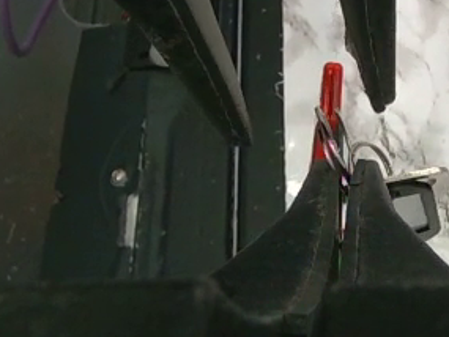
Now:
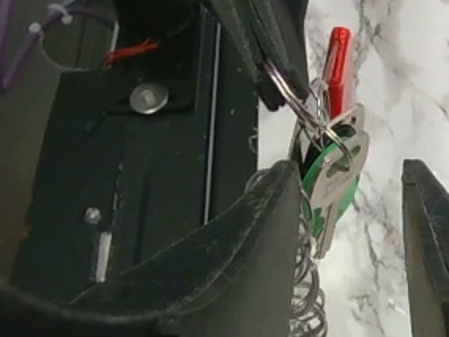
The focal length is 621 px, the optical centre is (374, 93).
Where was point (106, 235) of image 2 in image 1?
[133, 197]
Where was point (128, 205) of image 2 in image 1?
[153, 165]
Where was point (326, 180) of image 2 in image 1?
moved
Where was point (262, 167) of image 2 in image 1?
[288, 116]
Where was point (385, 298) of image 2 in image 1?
hidden
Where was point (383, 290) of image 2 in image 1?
hidden
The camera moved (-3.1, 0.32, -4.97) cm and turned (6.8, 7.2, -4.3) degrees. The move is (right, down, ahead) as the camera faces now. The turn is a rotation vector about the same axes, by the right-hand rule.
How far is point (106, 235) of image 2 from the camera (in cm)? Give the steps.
Same point in image 1: (133, 197)
Lens distortion: small
Corrected for the turn = (133, 197) rotated by (-6.8, -7.2, 4.3) degrees = (19, 260)
Disparity in x = 19 - 106 = -87 px
Pixels from centre = 19 - 374 = -355 px
Depth = (focal length * move right - pixels from centre * move ahead) / disparity = (621 * (-3.1) - (-355) * (-4.97)) / (-87) = (-1925.1 - 1764.35) / (-87) = -3689.45 / (-87) = 42.4 cm
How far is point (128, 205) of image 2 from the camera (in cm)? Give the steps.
Same point in image 1: (153, 165)
Lens distortion: small
Corrected for the turn = (153, 165) rotated by (-6.8, -7.2, 4.3) degrees = (47, 226)
Disparity in x = 47 - 128 = -81 px
Pixels from centre = 47 - 374 = -327 px
Depth = (focal length * move right - pixels from centre * move ahead) / disparity = (621 * (-3.1) - (-327) * (-4.97)) / (-81) = (-1925.1 - 1625.19) / (-81) = -3550.29 / (-81) = 43.8 cm
